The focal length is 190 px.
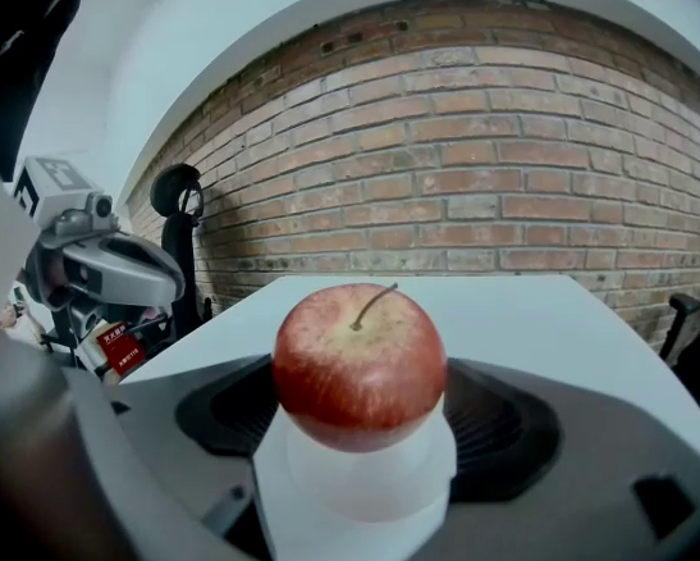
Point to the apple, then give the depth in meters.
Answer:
(360, 361), 0.061 meters

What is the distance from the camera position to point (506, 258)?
0.43m

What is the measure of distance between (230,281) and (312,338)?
1.05 metres

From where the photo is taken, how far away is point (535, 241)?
0.38 meters

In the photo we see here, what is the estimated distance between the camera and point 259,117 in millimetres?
516

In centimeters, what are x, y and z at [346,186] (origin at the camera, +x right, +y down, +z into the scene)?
(-1.4, -27.0, 52.0)

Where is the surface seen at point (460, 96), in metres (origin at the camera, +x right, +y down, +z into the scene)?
(0.258, -0.445, 0.309)

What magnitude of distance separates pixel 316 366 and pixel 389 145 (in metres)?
0.54

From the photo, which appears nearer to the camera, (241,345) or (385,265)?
(241,345)

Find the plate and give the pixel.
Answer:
(362, 484)

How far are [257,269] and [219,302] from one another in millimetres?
507

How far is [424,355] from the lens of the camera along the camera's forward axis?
6.4 centimetres

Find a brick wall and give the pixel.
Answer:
(502, 183)

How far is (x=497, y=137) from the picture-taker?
1.047ft

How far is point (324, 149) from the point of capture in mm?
495

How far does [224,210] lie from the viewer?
74.9cm

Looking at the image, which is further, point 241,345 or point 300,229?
point 300,229

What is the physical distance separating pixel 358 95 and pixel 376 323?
1.989 feet

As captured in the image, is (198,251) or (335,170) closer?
(335,170)

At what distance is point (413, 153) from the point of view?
16.37 inches
